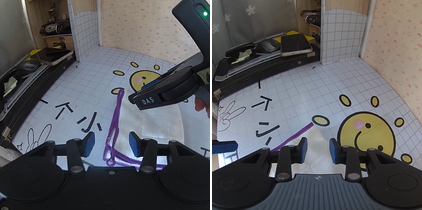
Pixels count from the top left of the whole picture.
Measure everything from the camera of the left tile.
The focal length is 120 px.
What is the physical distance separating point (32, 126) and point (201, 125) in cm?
38.7

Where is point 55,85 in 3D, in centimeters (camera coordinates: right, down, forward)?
(-13.5, -5.3, 30.4)

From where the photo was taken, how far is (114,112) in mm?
245

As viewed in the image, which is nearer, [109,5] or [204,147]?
[204,147]

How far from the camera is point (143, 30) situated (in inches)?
12.93

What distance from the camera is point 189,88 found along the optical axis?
8.1 cm

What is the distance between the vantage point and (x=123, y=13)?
304 mm

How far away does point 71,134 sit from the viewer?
0.217m

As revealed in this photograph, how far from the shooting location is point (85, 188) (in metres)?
0.046

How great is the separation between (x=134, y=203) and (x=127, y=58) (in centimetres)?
40.0

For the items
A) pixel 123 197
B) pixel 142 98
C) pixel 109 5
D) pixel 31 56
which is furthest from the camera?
pixel 31 56

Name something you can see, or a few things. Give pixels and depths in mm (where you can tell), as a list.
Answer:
- checked table cover (88, 84): 301 mm
- mouse (29, 65): 275 mm
- open black pouch (9, 85): 229 mm
- wallpapered wall (144, 24): 309 mm
- cream towel (146, 123)
- tablet (52, 55): 296 mm

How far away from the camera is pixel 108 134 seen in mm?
215

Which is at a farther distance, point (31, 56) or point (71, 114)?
point (31, 56)

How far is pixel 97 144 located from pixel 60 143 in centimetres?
6.9

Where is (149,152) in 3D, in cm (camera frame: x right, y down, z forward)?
(3.1, 3.3, 7.6)

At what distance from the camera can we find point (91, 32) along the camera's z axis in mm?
359

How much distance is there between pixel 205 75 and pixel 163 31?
331 mm
